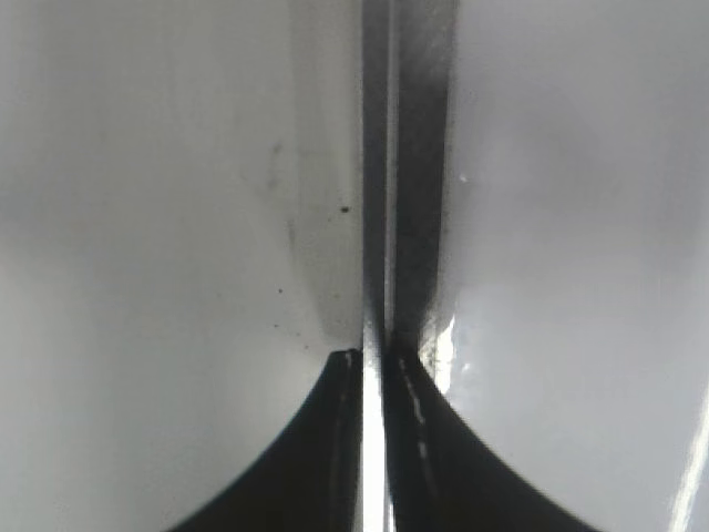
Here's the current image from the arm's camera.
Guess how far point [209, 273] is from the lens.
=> Looks like 11.3 centimetres.
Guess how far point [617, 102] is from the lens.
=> Looks like 10.0 centimetres.
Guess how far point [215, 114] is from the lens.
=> Looks like 10.1 centimetres.
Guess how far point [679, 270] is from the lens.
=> Looks like 11.1 centimetres.
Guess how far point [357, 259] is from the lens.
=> Looks like 11.1 centimetres.
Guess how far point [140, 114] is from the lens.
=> Looks like 10.1 centimetres.
